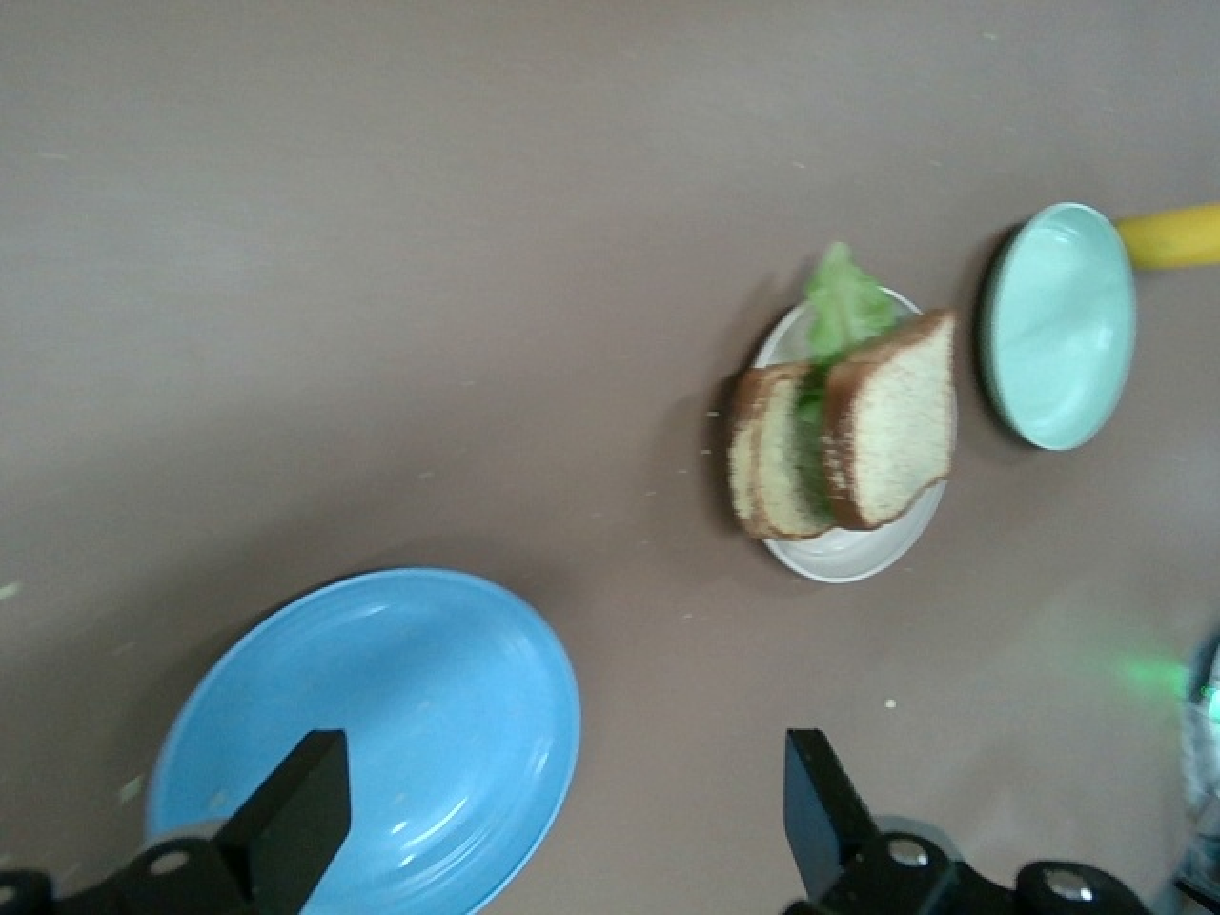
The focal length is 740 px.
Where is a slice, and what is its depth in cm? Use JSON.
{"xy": [887, 433], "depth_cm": 42.2}
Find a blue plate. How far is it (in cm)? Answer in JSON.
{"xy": [447, 681], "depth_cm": 38.6}
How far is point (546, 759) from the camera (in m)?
0.413
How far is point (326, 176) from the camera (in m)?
0.335
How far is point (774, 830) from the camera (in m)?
0.530
